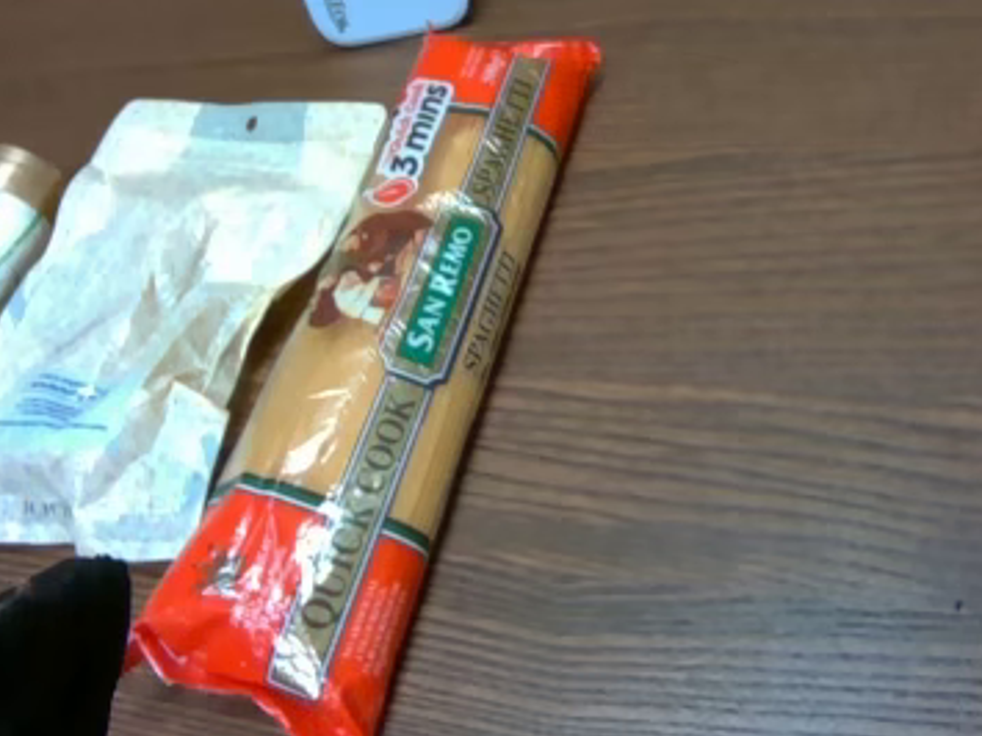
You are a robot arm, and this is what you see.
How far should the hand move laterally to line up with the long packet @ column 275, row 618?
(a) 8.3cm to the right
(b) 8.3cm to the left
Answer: (b)
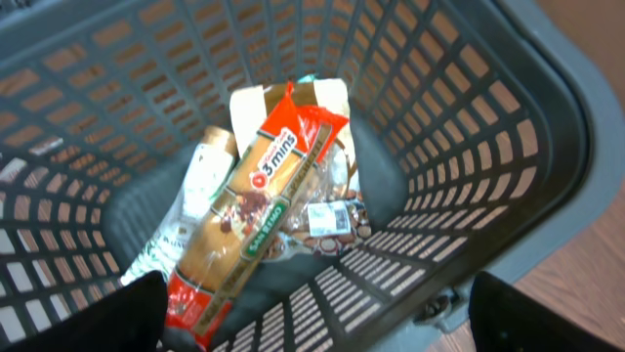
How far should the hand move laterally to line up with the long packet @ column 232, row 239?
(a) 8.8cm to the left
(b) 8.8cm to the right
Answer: (a)
